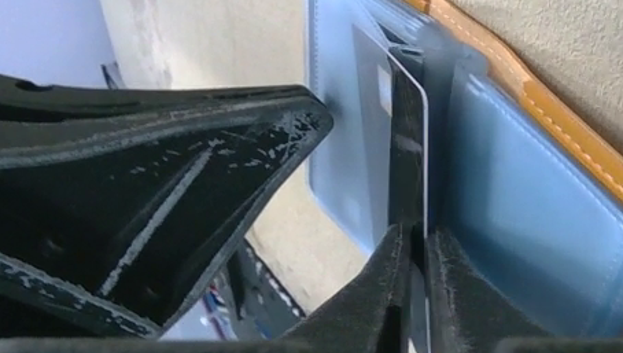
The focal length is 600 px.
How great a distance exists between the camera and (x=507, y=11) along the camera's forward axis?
4.93 inches

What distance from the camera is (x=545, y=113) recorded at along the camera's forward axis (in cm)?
11.4

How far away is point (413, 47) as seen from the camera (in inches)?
5.52

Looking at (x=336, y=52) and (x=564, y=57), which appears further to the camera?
(x=336, y=52)

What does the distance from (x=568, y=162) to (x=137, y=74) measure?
1.707 feet

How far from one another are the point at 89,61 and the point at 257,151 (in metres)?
0.59

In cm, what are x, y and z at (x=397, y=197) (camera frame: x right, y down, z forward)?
(2.3, 0.5, 15.7)

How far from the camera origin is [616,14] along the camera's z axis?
10.0 cm

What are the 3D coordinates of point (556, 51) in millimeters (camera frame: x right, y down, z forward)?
(50, -26, 115)

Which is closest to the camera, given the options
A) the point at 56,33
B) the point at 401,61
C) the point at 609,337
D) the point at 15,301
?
the point at 609,337

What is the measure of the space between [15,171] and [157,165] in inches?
1.25

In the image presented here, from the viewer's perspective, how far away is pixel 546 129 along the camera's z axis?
11.4cm

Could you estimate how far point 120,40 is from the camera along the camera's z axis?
59.9cm

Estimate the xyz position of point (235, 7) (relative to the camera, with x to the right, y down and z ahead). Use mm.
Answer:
(-33, -77, 284)

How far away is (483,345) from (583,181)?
0.05 metres

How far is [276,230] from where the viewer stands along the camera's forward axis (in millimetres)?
341

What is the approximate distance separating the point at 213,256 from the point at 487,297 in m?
0.11

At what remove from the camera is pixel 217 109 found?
0.562ft

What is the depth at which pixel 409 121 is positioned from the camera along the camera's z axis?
143 millimetres

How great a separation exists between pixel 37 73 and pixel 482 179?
66.2 cm

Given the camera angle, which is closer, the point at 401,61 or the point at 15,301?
the point at 401,61

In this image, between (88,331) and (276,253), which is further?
(276,253)

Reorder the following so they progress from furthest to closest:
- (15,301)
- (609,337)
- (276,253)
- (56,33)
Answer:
(56,33)
(276,253)
(15,301)
(609,337)
